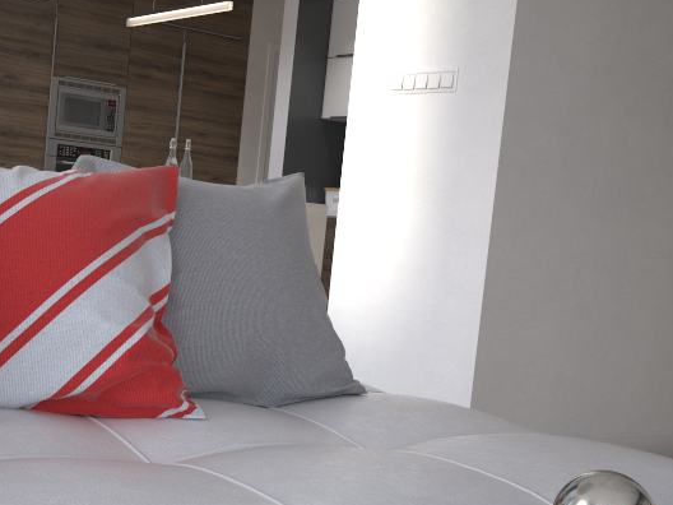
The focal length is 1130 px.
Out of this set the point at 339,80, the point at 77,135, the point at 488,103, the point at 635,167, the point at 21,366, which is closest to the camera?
the point at 21,366

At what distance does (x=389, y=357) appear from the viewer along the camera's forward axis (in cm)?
399

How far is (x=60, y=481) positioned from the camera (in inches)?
49.3

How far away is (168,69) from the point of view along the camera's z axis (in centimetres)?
839

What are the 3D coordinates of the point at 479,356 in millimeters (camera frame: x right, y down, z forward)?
(460, 337, 3698)

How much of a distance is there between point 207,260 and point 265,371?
227mm

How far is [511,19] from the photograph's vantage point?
3.67 meters

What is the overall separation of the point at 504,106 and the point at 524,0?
336 millimetres

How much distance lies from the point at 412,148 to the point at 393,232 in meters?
0.30

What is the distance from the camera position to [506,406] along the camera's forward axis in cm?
380

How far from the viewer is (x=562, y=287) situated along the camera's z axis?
3.93m

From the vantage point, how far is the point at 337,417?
1958 mm

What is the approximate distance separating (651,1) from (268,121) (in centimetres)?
518

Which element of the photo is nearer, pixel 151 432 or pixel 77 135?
pixel 151 432

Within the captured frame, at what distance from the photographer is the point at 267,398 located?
2.02m

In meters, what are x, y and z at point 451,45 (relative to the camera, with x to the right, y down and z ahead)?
(0.38, -0.68, 3.86)

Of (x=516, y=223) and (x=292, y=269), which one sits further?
(x=516, y=223)

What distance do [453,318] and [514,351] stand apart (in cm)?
23

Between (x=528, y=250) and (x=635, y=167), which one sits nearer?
(x=528, y=250)

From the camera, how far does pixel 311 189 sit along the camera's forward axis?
763 centimetres

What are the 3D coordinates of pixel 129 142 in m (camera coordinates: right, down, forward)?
(-1.51, -0.81, 8.22)

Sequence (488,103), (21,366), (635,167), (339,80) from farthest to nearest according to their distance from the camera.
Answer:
(339,80) → (635,167) → (488,103) → (21,366)

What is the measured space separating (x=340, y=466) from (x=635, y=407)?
117 inches
